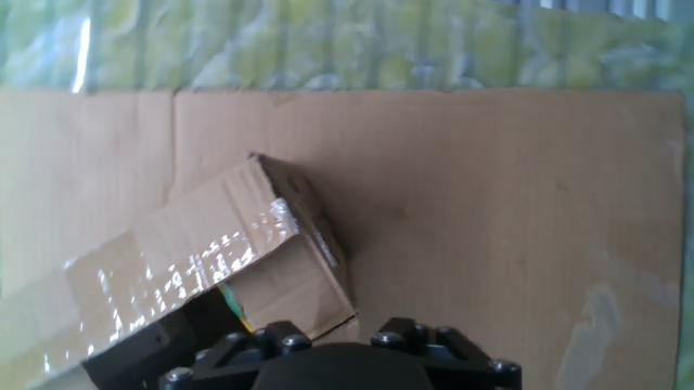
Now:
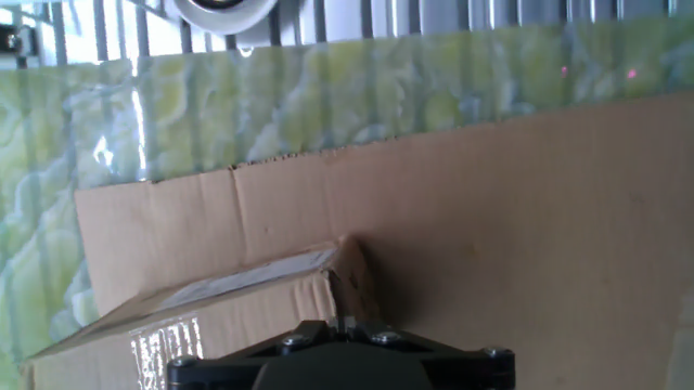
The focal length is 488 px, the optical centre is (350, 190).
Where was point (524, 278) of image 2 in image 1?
[447, 245]
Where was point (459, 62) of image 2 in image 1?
[418, 27]
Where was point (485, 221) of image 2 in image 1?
[419, 184]
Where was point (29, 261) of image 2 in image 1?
out of view
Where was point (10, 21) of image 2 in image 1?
out of view
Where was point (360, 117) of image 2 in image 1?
[315, 64]
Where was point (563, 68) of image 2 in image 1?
[512, 50]
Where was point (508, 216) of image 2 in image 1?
[441, 182]
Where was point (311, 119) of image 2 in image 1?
[265, 57]
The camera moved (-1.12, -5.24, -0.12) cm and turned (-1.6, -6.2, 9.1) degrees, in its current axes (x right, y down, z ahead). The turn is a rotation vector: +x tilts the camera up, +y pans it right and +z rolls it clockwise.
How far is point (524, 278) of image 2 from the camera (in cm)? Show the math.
Same point in image 1: (447, 245)
Lens distortion: small
With the camera's turn undone = (447, 245) rotated by (1.6, 6.2, -9.1) degrees = (510, 212)
Disparity in y = 212 - 278 = -66 px
Pixels from centre = 212 - 190 = 22 px
Depth = (focal length × move down - pixels from centre × move ahead) / disparity = (488 × (-5.24) - 22 × (-0.12)) / (-66) = (-2557.12 - (-2.64)) / (-66) = -2554.48 / (-66) = 38.7 cm
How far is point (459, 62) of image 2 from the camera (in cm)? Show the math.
Same point in image 1: (418, 27)
Lens distortion: small
With the camera's turn undone = (418, 27) rotated by (1.6, 6.2, -9.1) degrees = (445, -5)
Disparity in y = -5 - 62 = -67 px
Pixels from centre = -5 - 190 = -195 px
Depth = (focal length × move down - pixels from centre × move ahead) / disparity = (488 × (-5.24) - (-195) × (-0.12)) / (-67) = (-2557.12 - 23.4) / (-67) = -2580.52 / (-67) = 38.5 cm
